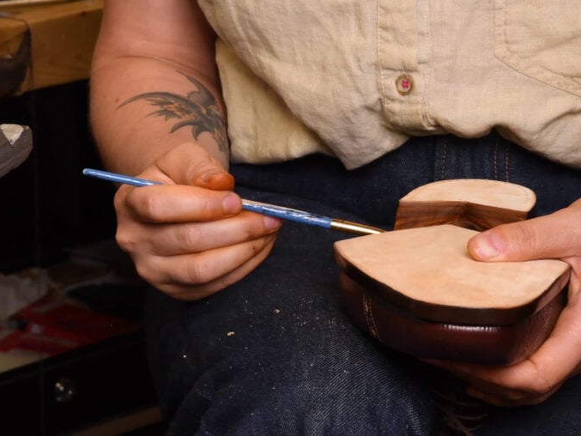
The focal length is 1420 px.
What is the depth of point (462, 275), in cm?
67.1
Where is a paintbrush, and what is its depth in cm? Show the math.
Pixel: (255, 206)
Opposite edges: (82, 172), (382, 230)
Size in pixels = sqrt((382 - 82)^2 + (230 - 172)^2) = 306 px
Physical size: about 16.5 cm
Depth = focal length * physical size / size in pixels = 1420 * 16.5 / 306 = 76.6 cm
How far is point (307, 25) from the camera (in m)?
0.82
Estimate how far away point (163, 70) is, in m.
0.91
